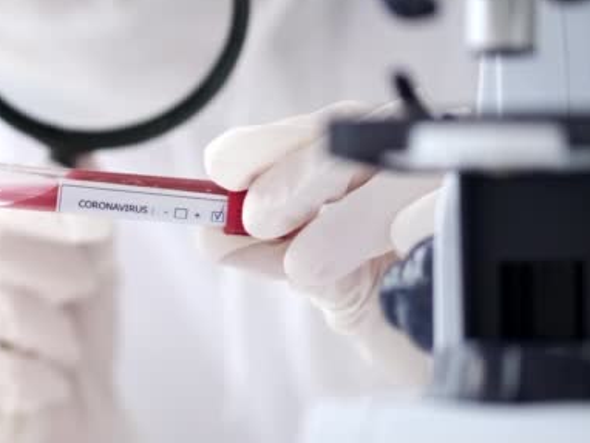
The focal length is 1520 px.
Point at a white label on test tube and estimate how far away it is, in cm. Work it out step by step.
Location: (141, 202)
Edge pixels: (59, 195), (224, 212)
Span in pixels = sqrt((224 - 59)^2 + (212 - 195)^2) = 166 px
Physical span ≈ 5.1 cm
Distance from the camera = focal length * physical span / span in pixels = 1520 * 5.1 / 166 = 46.7 cm
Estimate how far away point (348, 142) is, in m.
0.37
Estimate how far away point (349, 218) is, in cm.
51.8
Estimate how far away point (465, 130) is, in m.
0.35
